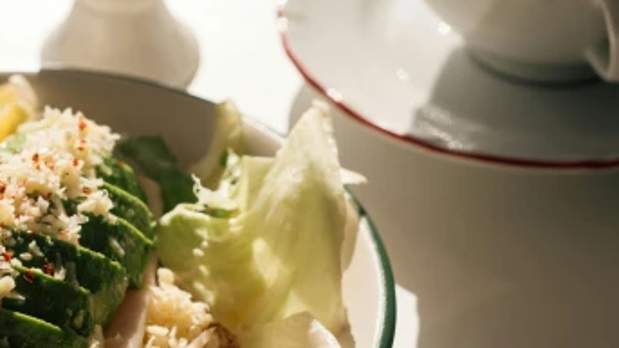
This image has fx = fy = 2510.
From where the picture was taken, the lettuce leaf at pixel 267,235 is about 555mm away.
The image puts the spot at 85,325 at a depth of 529mm.
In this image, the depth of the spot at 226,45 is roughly 672mm.
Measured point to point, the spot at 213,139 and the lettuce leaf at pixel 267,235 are 45mm apart.
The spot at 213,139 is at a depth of 594mm.
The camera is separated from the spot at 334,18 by 654mm.
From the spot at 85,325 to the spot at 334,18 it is 154mm.
